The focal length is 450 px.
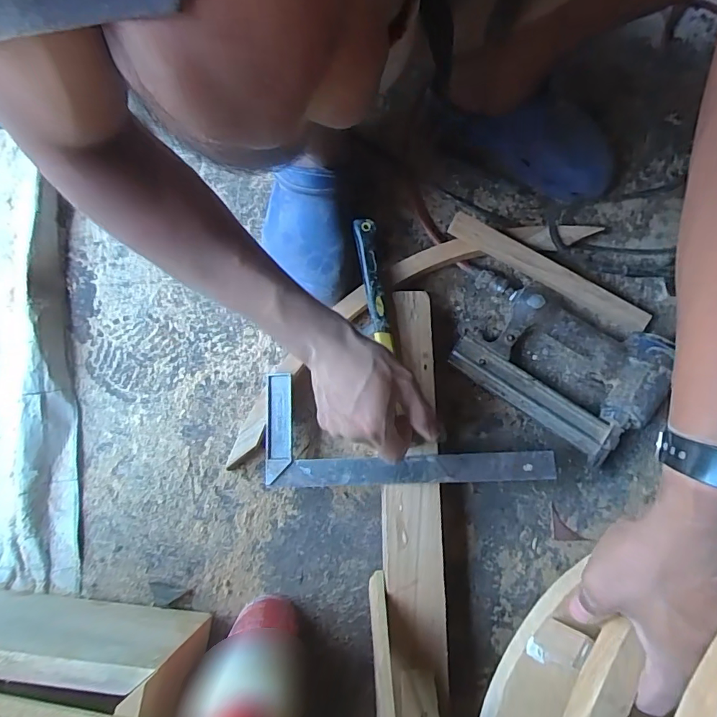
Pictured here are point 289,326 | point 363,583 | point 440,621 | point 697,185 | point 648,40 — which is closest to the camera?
point 697,185

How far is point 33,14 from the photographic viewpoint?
0.527 ft

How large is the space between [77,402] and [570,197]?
65.4 centimetres

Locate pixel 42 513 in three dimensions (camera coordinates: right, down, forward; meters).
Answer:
(-0.343, 0.168, 0.489)

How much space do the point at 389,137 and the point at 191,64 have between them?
486 mm

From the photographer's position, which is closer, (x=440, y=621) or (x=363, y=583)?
(x=440, y=621)

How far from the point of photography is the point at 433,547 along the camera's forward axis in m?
0.461

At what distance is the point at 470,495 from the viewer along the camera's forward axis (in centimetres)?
51.6

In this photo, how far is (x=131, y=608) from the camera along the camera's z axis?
46.8cm

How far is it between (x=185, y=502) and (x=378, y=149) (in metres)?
0.496

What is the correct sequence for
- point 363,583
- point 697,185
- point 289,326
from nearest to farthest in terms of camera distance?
point 697,185 → point 289,326 → point 363,583

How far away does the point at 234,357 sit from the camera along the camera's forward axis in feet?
1.780

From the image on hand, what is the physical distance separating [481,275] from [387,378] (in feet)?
0.785

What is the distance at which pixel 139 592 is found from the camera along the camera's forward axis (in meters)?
0.479

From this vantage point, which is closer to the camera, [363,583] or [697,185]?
[697,185]

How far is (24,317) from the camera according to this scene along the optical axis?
0.541 metres

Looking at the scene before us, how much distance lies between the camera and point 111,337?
54.5cm

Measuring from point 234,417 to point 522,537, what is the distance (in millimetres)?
355

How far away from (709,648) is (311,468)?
0.343 m

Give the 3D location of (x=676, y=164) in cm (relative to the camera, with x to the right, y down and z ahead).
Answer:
(43.1, -26.3, 61.2)

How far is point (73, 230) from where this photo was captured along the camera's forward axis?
1.870 ft

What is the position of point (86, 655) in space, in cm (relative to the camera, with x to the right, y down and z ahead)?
(-21.1, 23.0, 35.0)

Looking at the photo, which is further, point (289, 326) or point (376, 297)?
point (376, 297)
